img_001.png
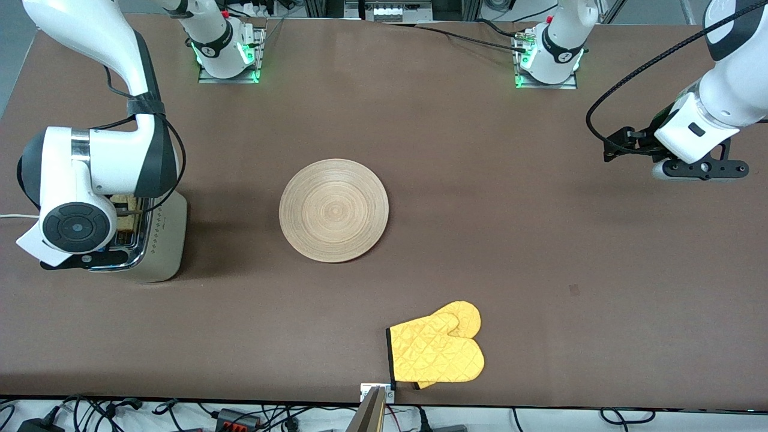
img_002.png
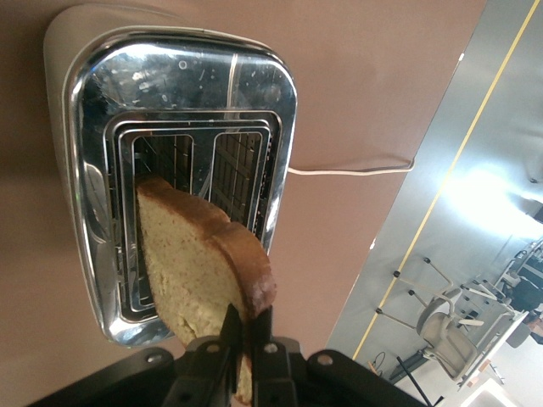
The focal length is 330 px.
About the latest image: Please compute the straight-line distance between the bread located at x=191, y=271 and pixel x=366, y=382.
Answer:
Around 10.6 centimeters.
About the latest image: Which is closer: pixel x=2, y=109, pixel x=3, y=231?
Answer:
Pixel x=2, y=109.
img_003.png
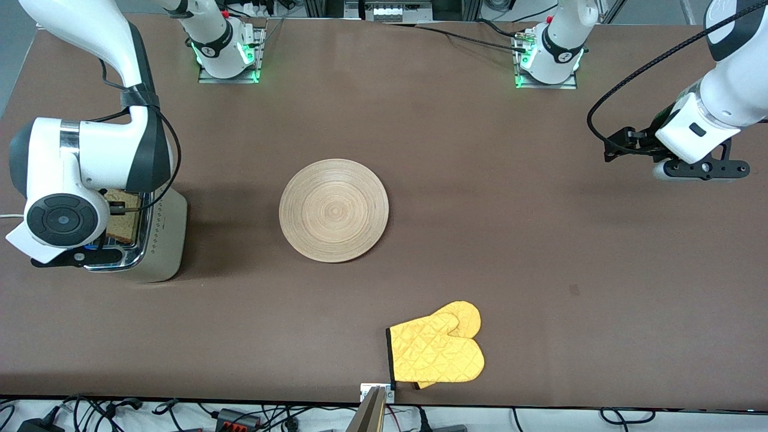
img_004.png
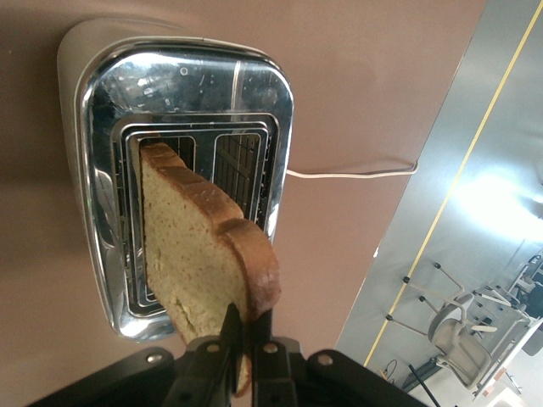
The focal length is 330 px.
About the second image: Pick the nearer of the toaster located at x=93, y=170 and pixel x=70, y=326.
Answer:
The toaster located at x=93, y=170.
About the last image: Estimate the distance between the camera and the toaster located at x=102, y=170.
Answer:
Around 20.1 centimeters.
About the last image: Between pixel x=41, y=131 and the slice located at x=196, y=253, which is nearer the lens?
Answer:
The slice located at x=196, y=253.
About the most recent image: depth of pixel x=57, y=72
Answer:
Around 30.8 centimeters.
